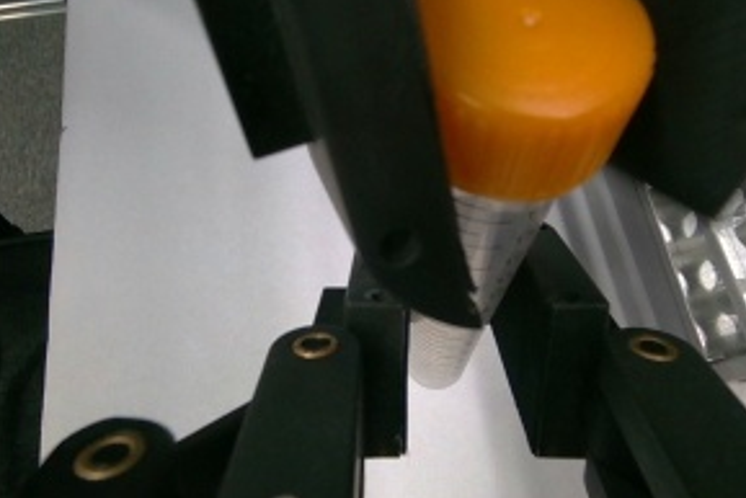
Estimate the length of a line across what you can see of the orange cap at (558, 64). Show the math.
Actual span ≈ 1.5 cm
Edges: (435, 86), (651, 49)
Span in pixels = √((651 − 435)² + (86 − 49)²) = 219 px
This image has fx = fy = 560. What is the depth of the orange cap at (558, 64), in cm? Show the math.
Depth = focal length × actual span ÷ span in pixels = 560 × 1.5 ÷ 219 = 3.8 cm
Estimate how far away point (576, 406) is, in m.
0.074
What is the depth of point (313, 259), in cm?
21.4
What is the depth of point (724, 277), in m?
0.168
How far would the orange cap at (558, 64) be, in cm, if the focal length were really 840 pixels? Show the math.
Depth = focal length × actual span ÷ span in pixels = 840 × 1.5 ÷ 219 = 5.8 cm
